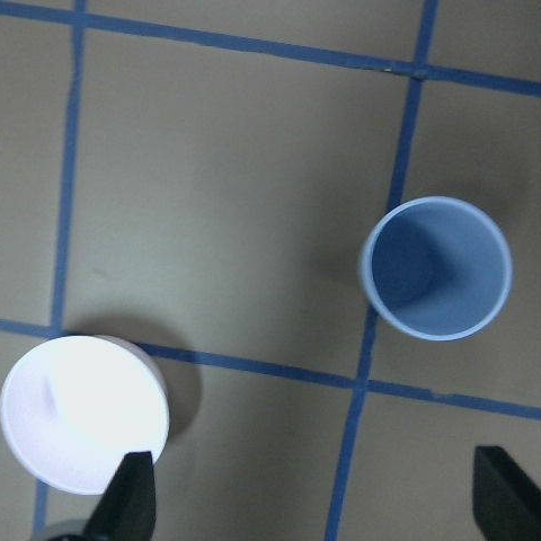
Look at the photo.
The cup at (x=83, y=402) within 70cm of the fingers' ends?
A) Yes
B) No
A)
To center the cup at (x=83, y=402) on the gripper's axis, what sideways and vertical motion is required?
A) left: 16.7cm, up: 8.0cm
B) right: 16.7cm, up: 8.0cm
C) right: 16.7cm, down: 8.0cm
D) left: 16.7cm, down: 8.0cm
D)
